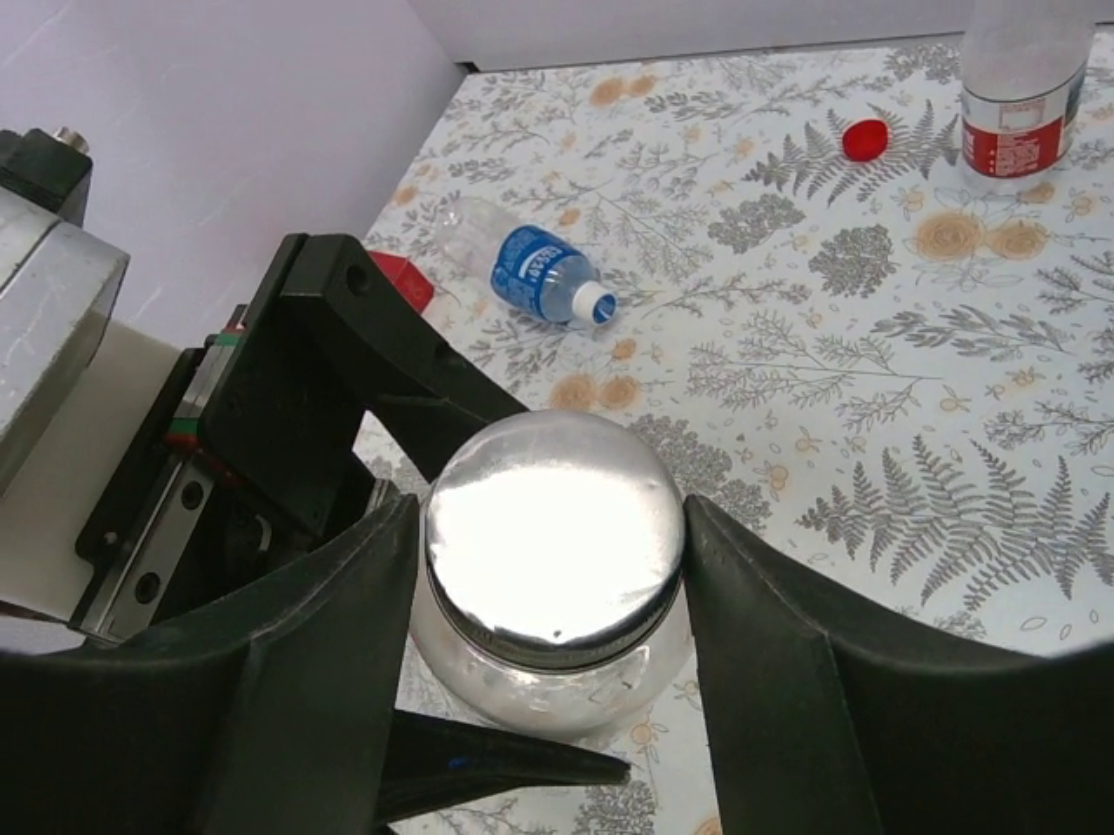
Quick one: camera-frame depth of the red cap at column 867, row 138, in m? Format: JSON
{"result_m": 0.512}
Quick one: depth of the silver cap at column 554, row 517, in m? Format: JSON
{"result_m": 0.136}
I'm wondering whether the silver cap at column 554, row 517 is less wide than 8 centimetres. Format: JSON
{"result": true}
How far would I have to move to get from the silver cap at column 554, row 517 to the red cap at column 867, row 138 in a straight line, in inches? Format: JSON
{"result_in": 19.8}
